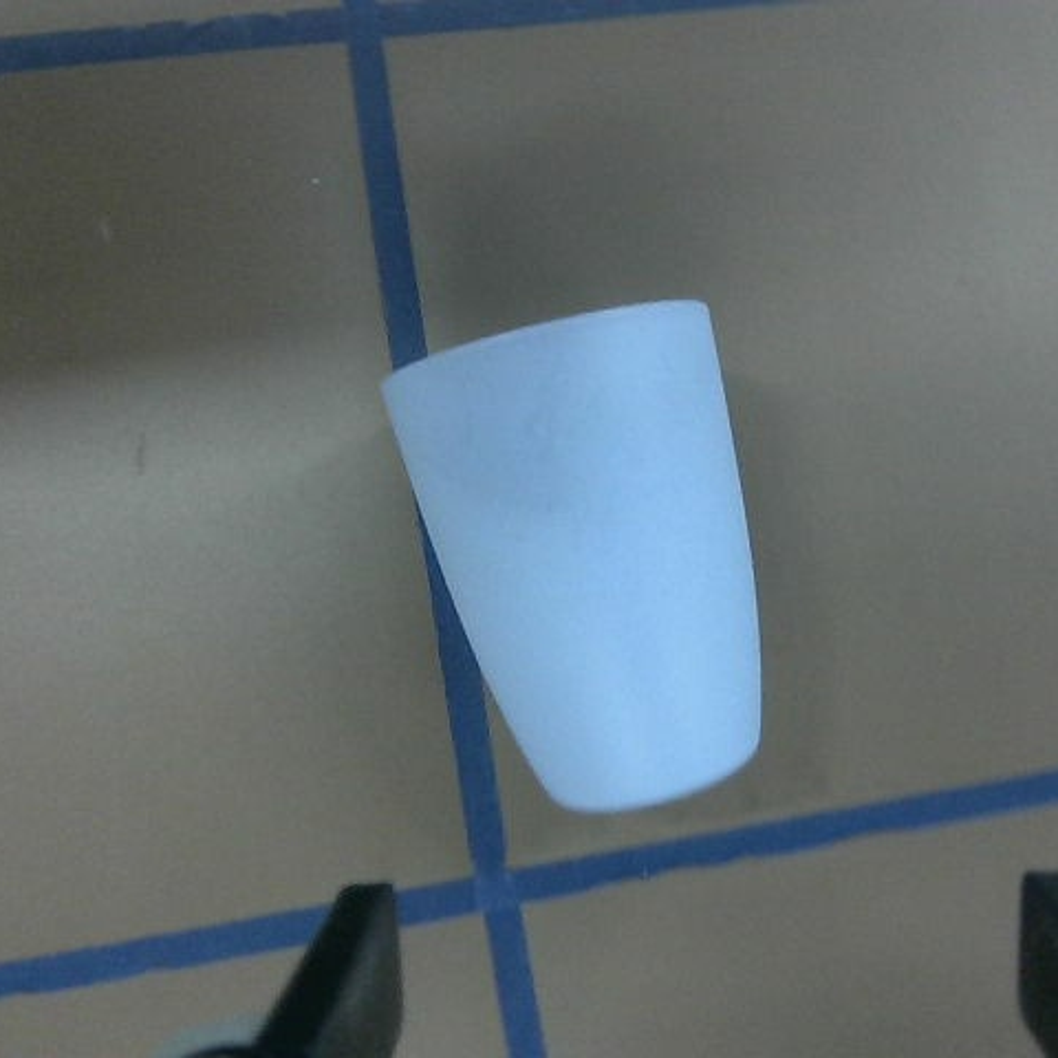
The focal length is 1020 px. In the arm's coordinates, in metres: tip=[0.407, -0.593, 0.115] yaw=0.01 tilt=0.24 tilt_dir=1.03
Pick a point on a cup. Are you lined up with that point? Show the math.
Cup: pixel (565, 441)
Going straight down, the gripper lands at: (618, 788)
Error right in the image ≈ -0.018 m
Error up in the image ≈ 0.082 m
Image right, in the arm's axes = (cos(yaw), sin(yaw)) = (cos(0.01), sin(0.01)) = (1.000, 0.010)
Image up, in the arm's axes = (-sin(yaw), cos(yaw)) = (-0.010, 1.000)
Move = error right · image right + error up · image up = -0.018 · (1.000, 0.010) + 0.082 · (-0.010, 1.000) = (-0.019, 0.082) m
New position = tip + move = (0.407, -0.593) + (-0.019, 0.082) = (0.388, -0.511) m
Length of the move = √((-0.019)² + 0.082²) = 0.084 m
Lined up (within 0.02 m)? 0.084 ≥ 0.02, so no
